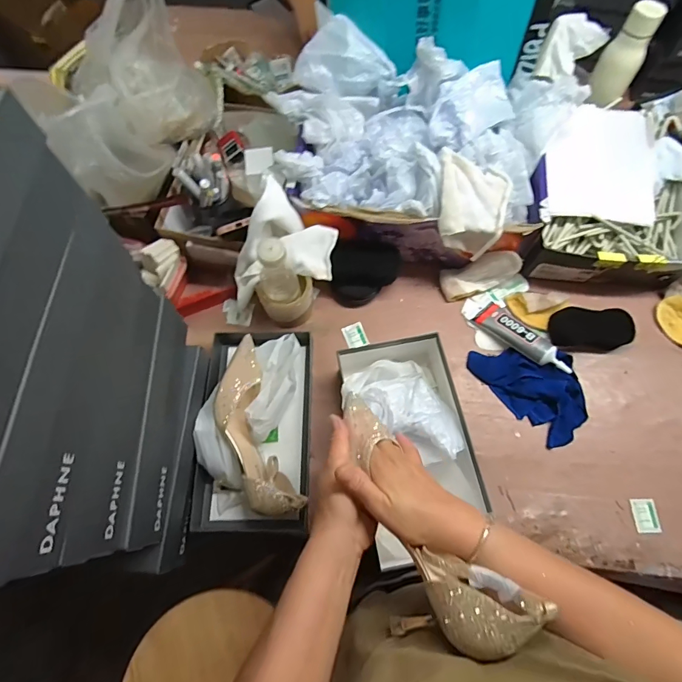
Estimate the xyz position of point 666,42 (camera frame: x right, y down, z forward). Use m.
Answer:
(0.618, -0.566, 0.774)

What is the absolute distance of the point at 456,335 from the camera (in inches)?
27.69

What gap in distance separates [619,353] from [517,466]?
0.876ft

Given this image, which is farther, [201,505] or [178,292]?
[178,292]

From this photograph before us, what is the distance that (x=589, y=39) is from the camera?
71.8 cm

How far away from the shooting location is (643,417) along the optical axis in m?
0.643

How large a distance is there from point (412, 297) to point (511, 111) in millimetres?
343

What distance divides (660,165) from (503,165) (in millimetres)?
284

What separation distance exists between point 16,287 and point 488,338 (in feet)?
2.067

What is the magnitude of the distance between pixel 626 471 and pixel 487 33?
710mm

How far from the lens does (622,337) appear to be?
674 millimetres

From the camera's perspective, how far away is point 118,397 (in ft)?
1.378

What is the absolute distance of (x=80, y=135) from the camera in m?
0.560

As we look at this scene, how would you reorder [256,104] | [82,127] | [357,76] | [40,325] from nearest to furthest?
[40,325]
[82,127]
[357,76]
[256,104]

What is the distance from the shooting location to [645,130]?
0.718m

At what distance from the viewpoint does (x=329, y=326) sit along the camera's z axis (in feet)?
2.370

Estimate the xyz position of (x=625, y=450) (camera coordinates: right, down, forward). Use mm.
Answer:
(437, 168, 627)

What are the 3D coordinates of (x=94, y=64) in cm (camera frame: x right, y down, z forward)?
(-38.3, -43.1, 63.4)

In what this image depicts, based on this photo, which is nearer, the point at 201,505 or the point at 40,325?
the point at 40,325

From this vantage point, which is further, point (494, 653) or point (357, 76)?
point (357, 76)

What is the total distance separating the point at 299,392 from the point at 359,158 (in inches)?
15.79

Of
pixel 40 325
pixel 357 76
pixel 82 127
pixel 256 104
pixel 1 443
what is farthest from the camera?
pixel 256 104

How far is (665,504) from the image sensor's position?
0.596 meters
